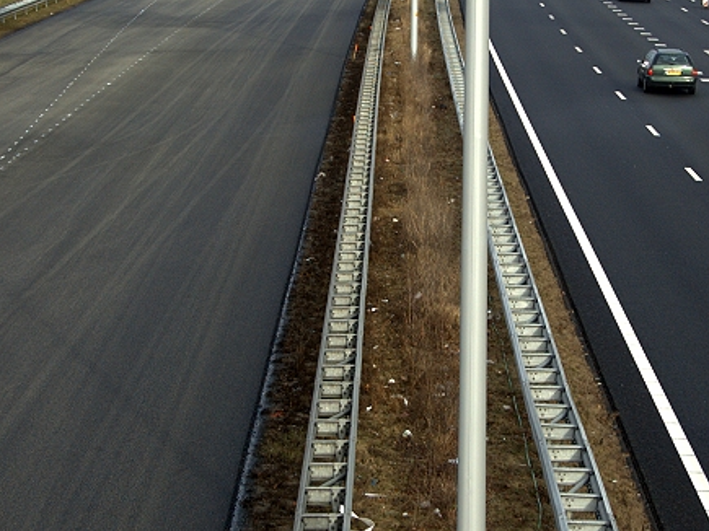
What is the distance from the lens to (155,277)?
79.0 ft

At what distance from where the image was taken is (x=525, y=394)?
18.0m

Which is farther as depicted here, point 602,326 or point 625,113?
point 625,113

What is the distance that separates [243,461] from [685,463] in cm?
481

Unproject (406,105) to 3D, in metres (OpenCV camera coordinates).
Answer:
(1.32, -4.06, 40.10)

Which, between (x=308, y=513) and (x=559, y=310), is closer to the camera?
(x=308, y=513)

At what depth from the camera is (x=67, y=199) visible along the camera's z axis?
2969 cm

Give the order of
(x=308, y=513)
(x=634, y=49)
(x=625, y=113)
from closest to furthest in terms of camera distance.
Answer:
(x=308, y=513) < (x=625, y=113) < (x=634, y=49)

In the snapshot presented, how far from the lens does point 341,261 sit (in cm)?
2419

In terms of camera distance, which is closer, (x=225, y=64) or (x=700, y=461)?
(x=700, y=461)

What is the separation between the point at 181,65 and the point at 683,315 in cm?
2695

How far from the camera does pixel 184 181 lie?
1229 inches

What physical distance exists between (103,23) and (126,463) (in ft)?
137

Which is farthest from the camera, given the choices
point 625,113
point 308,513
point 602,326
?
point 625,113

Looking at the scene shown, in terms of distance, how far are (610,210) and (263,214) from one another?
667 cm

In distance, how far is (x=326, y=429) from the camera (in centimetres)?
1721

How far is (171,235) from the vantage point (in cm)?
2683

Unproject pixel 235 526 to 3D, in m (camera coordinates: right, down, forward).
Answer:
(-1.13, 2.50, 15.32)

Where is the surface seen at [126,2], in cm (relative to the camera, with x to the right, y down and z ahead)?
(-910, -1051, 6357)

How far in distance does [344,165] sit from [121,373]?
46.9 feet

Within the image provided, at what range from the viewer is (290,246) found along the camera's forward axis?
26032mm

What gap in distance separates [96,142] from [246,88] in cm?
832

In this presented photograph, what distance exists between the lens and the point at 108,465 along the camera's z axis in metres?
16.8
